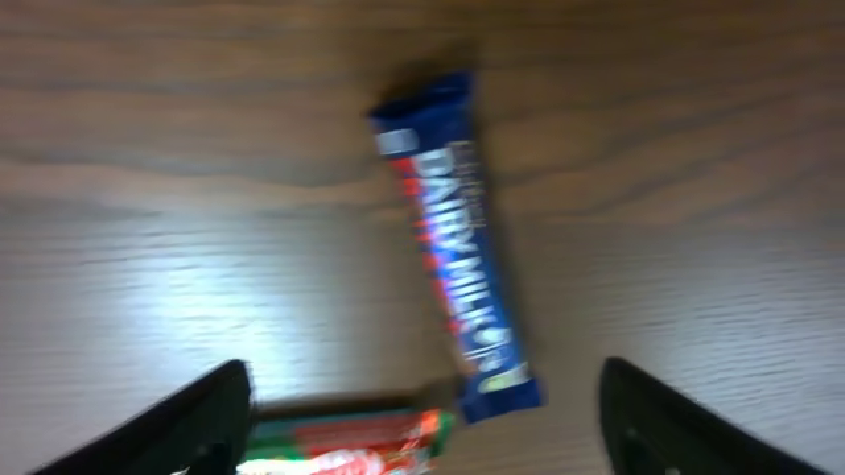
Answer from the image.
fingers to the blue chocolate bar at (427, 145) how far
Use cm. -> 8.6 centimeters
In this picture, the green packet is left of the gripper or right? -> left
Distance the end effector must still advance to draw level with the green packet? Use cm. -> 6.7 centimeters
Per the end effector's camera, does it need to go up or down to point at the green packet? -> down
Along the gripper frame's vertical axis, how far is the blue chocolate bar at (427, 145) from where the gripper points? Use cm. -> 3.8 centimeters up
